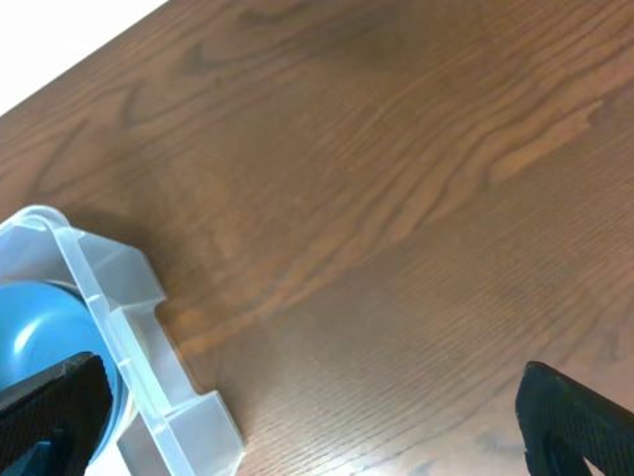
1. Which object has the greater depth, the spot at (182, 442) or the spot at (591, 261)? Format: JSON
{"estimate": "spot at (591, 261)"}
2. How long would a straight line from the spot at (182, 442) to the spot at (322, 335) be (cm)? Format: JSON
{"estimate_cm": 15.3}
3. What is the depth value of the spot at (555, 225) (cm)? Format: JSON
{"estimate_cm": 38.1}
4. Looking at this photo, what's the depth of the spot at (322, 335) (cm)? Format: JSON
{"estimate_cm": 40.3}
